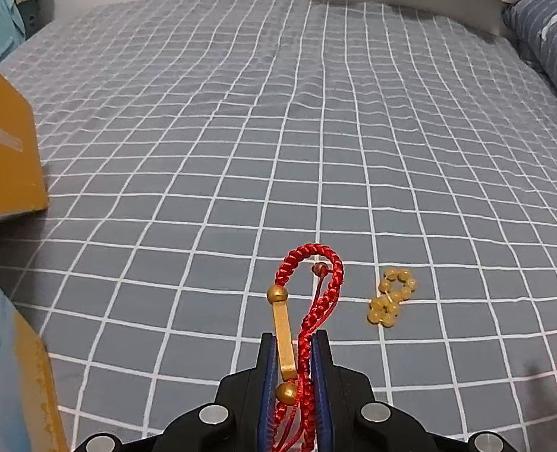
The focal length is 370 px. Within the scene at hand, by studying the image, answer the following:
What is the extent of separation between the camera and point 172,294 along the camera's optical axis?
0.859 ft

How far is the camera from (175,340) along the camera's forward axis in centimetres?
23.3

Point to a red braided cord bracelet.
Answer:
(316,285)

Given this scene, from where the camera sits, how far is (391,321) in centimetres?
24.7

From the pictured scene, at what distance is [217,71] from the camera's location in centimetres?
61.3

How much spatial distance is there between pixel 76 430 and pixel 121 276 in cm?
12.8

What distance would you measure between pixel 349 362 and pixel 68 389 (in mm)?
193

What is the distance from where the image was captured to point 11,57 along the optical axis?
2.373ft

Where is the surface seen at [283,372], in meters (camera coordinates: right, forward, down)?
(0.001, 0.105, 0.045)

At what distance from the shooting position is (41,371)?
0.616 feet

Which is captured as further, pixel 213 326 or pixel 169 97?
pixel 169 97

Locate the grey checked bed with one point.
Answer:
(355, 107)

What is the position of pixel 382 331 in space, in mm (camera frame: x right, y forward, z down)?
(74, 244, 74)

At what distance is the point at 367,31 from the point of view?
77.1 cm

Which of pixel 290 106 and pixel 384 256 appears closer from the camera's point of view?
pixel 384 256

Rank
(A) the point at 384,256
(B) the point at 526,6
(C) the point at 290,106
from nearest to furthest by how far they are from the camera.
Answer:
(A) the point at 384,256 → (C) the point at 290,106 → (B) the point at 526,6

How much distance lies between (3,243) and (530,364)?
0.486 metres

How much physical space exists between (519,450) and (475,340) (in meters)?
0.093

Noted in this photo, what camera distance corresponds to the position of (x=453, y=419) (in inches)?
7.55
